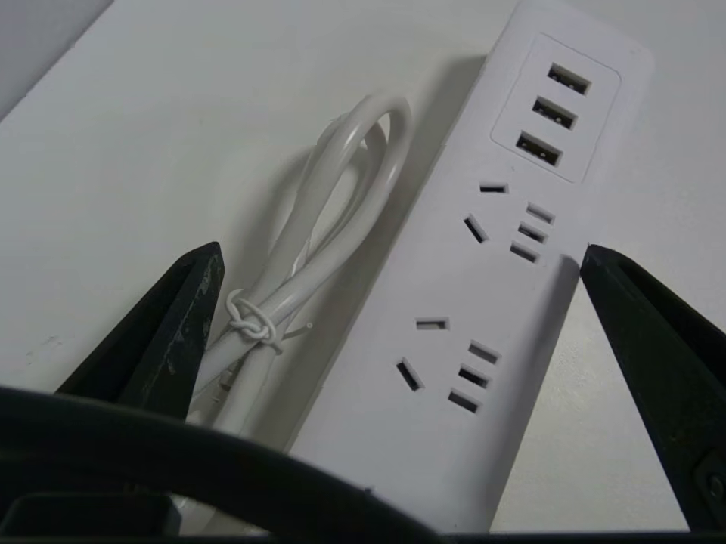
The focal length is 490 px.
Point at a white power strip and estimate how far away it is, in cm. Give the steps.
Position in the image: (487, 287)
Endpoints: (406, 219), (570, 300)
Apparent size = sqrt((570 - 406)**2 + (300 - 219)**2) = 183 px
True size ~ 4.8 cm
Distance from the camera = focal length * true size / apparent size = 490 * 4.8 / 183 = 12.9 cm
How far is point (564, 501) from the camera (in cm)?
14.4
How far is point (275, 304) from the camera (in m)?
0.12
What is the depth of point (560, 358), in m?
0.16
